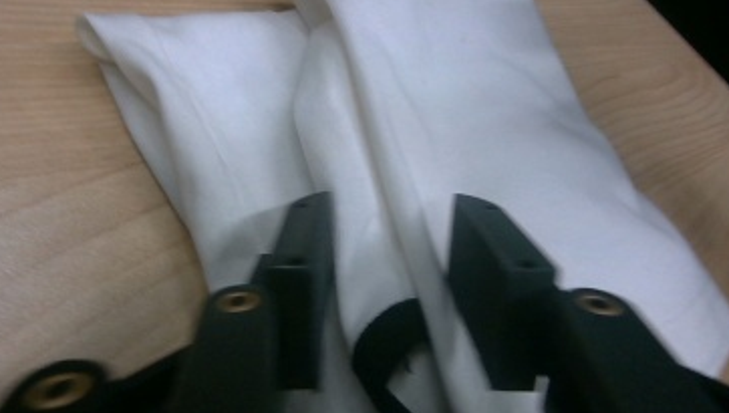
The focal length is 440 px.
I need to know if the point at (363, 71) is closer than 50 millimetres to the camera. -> no
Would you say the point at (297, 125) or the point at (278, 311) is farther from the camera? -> the point at (297, 125)
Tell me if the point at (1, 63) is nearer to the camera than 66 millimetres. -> no
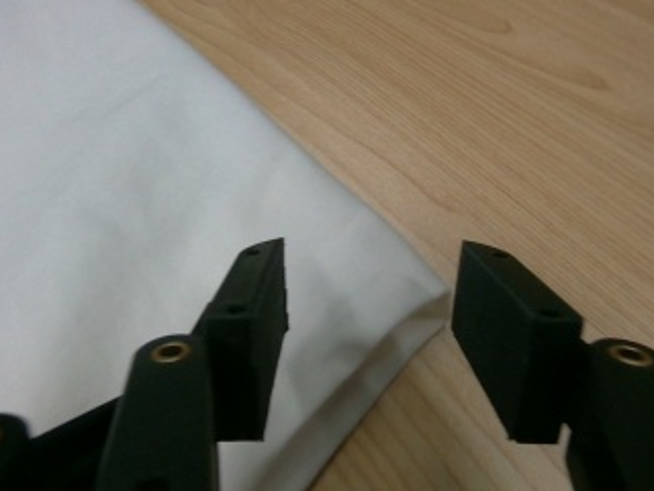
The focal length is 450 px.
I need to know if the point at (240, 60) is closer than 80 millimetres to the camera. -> no
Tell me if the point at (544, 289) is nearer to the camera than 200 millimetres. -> yes
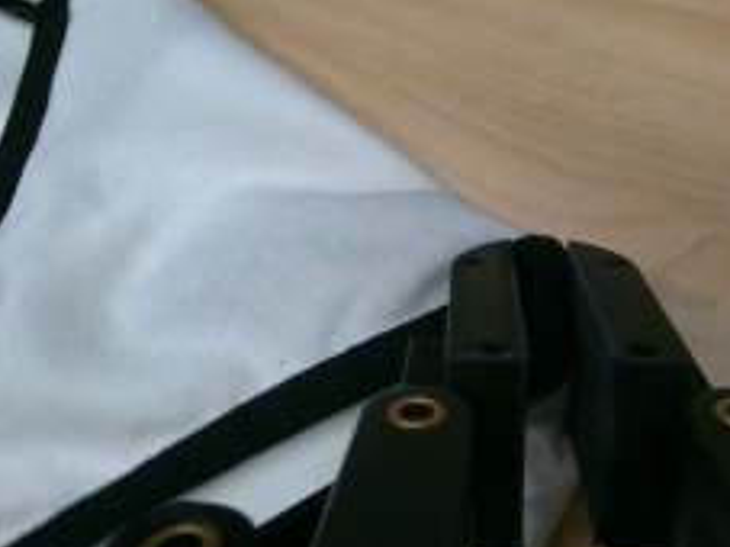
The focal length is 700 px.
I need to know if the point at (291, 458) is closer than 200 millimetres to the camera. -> yes
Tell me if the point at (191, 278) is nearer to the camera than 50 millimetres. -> no
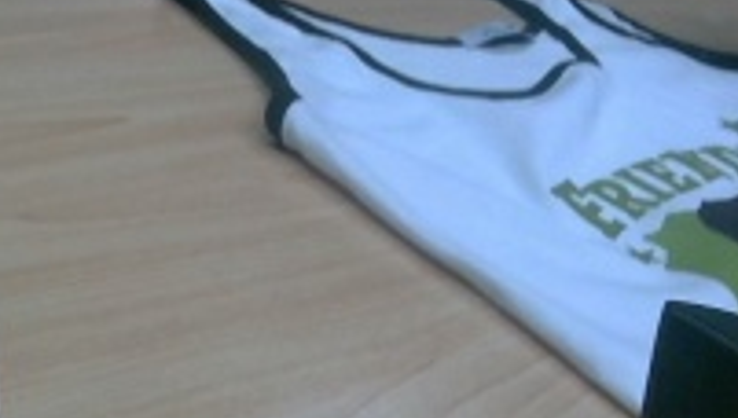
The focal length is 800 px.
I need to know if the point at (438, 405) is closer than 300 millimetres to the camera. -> yes
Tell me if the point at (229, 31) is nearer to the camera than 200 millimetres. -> no
